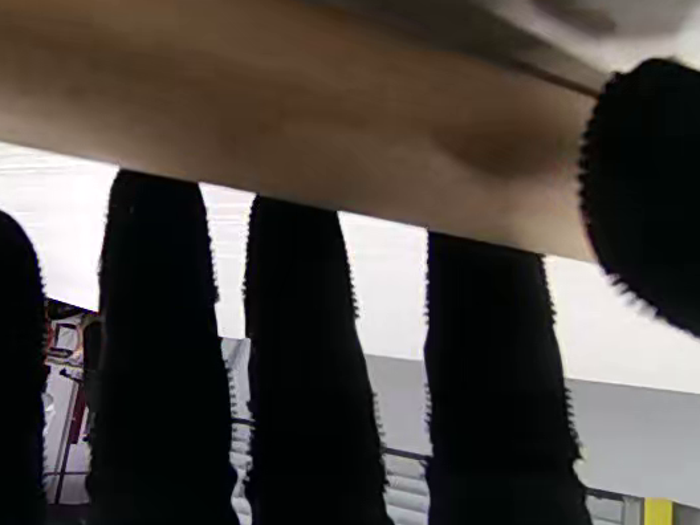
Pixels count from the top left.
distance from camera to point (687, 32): 0.109 m
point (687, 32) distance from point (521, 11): 0.023 m
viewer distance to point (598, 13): 0.106 m
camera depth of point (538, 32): 0.111 m
